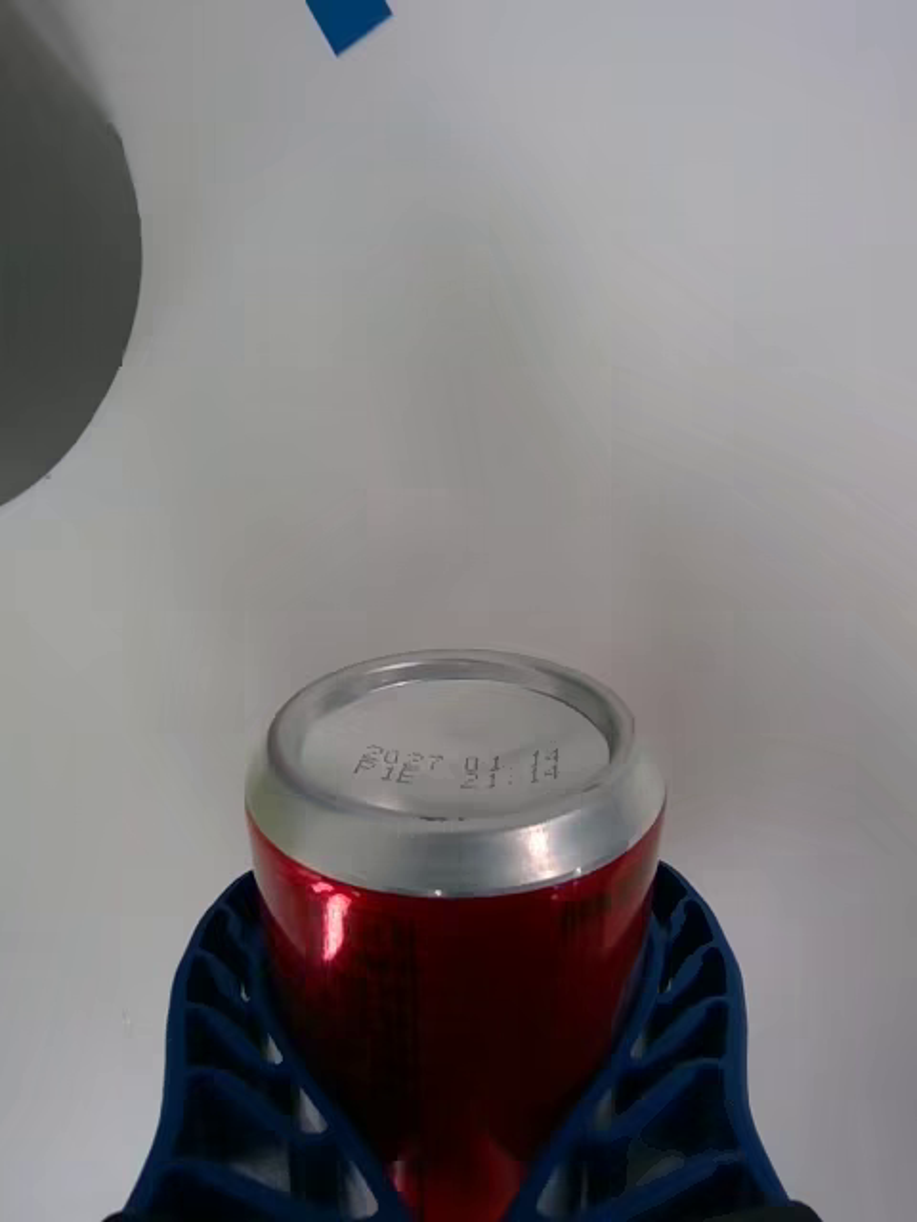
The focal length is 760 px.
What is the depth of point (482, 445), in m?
0.20
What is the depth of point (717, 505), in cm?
18.3
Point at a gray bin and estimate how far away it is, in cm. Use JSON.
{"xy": [58, 308], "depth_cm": 19.3}
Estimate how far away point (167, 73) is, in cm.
21.9
